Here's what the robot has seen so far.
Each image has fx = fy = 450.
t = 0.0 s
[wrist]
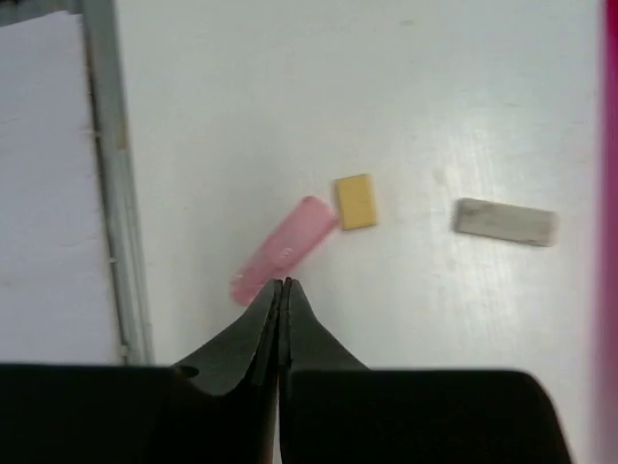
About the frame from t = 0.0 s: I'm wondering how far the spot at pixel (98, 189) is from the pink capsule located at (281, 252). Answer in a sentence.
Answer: From the pink capsule located at (281, 252) to the spot at pixel (98, 189) it is 14.4 centimetres.
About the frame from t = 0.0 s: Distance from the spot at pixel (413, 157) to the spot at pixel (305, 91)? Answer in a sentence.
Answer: The 3D distance between the spot at pixel (305, 91) and the spot at pixel (413, 157) comes to 8.4 centimetres.
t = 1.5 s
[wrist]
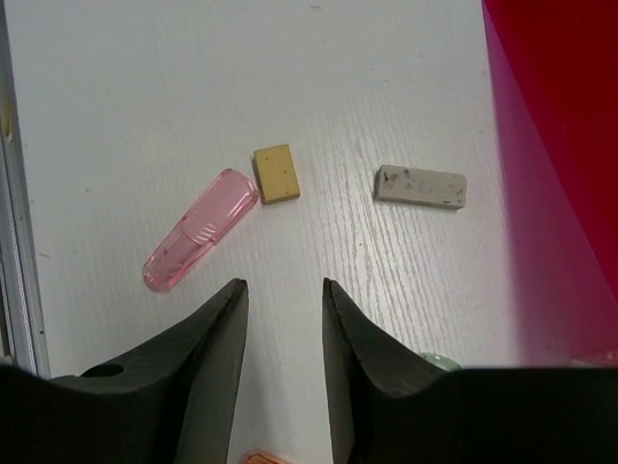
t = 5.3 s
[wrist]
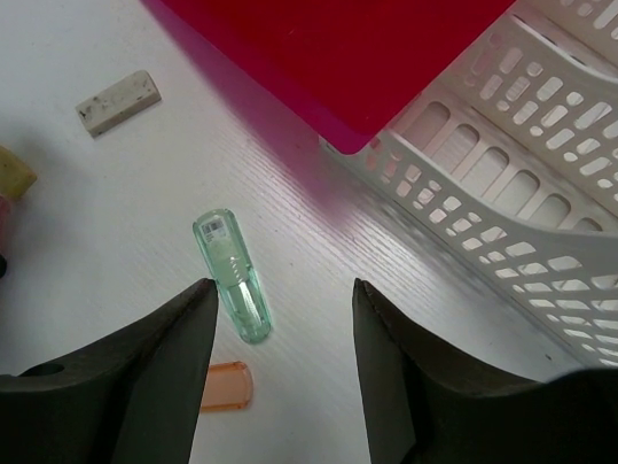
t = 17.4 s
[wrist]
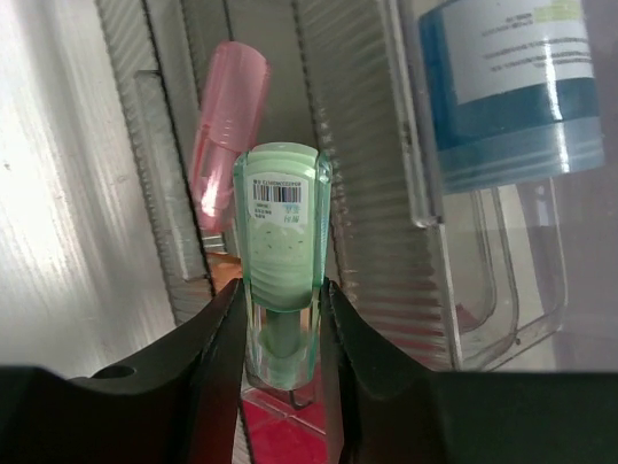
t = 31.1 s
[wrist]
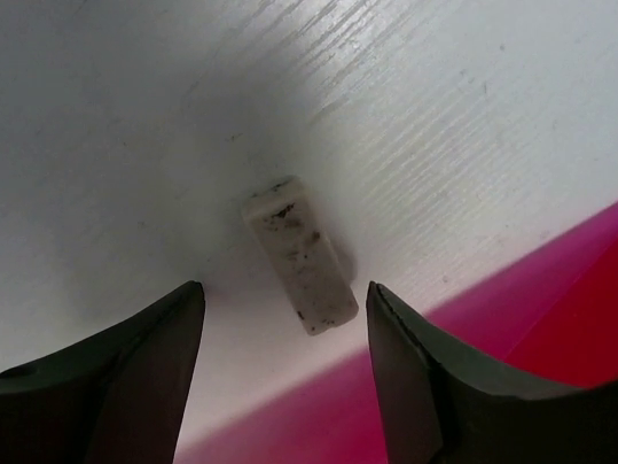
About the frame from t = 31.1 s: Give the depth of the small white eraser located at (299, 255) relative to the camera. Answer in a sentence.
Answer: Measured from the camera, the small white eraser located at (299, 255) is 13.9 centimetres away.
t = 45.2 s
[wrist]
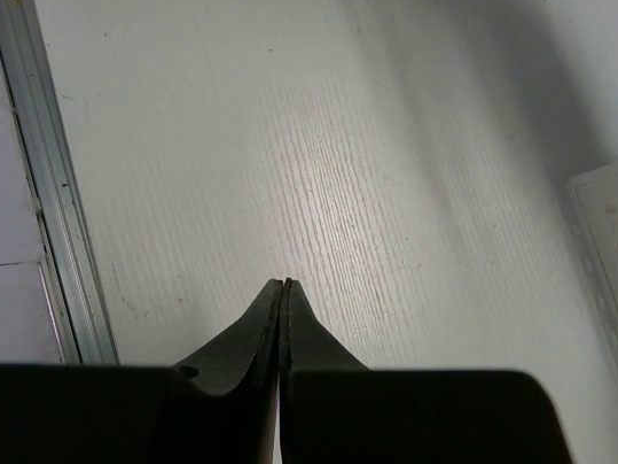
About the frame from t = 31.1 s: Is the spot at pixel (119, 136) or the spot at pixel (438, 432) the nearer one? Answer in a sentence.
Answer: Between the spot at pixel (438, 432) and the spot at pixel (119, 136), the nearer to the camera turns out to be the spot at pixel (438, 432).
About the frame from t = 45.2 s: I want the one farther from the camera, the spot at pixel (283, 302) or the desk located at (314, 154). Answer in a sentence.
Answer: Between the spot at pixel (283, 302) and the desk located at (314, 154), the greater distance from the camera belongs to the desk located at (314, 154).
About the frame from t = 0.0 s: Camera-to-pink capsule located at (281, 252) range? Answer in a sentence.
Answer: The camera is separated from the pink capsule located at (281, 252) by 28.8 centimetres.
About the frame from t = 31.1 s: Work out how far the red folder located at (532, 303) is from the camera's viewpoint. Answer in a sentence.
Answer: The image puts the red folder located at (532, 303) at a depth of 18.9 centimetres.
